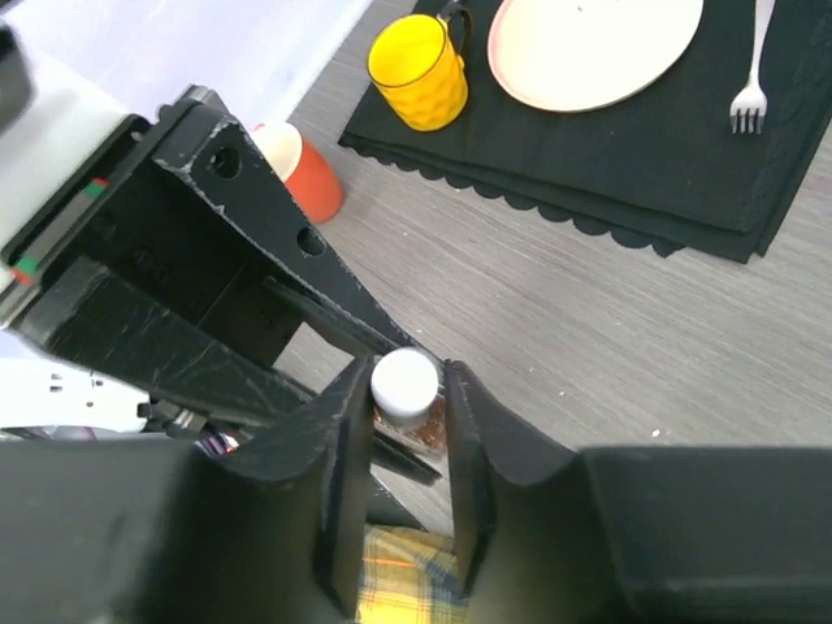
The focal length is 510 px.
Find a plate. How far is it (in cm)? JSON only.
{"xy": [562, 55], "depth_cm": 52.5}
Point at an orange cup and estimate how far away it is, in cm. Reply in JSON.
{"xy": [293, 156], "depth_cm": 53.1}
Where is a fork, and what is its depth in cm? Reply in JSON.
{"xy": [749, 107], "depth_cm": 43.6}
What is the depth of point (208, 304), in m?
0.158
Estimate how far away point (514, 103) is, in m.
0.536
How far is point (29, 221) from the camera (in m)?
0.119
